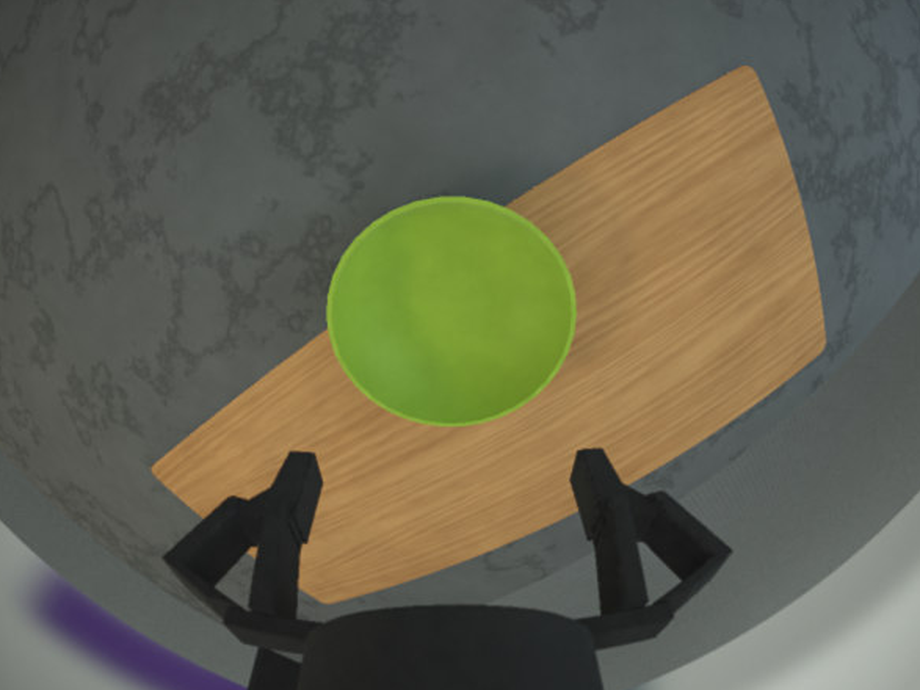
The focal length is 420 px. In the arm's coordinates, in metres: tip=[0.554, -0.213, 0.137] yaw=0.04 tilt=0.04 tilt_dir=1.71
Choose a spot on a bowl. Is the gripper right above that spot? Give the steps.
Bowl: pixel (452, 311)
Going straight down, the gripper lands at: (445, 311)
Offset right in the image ≈ 0.004 m
Offset up in the image ≈ 0.001 m
Image right, in the arm's axes = (cos(yaw), sin(yaw)) = (cos(0.04), sin(0.04)) = (0.999, 0.040)
Image up, in the arm's axes = (-sin(yaw), cos(yaw)) = (-0.040, 0.999)
Move = offset right × image right + offset up × image up = 0.004 × (0.999, 0.040) + 0.001 × (-0.040, 0.999) = (0.004, 0.001) m
Target = tip + move = (0.554, -0.213) + (0.004, 0.001) = (0.558, -0.212) m
Length of the move = √(0.004² + 0.001²) = 0.004 m
Lined up (within 0.02 m)? 0.004 < 0.02, so yes
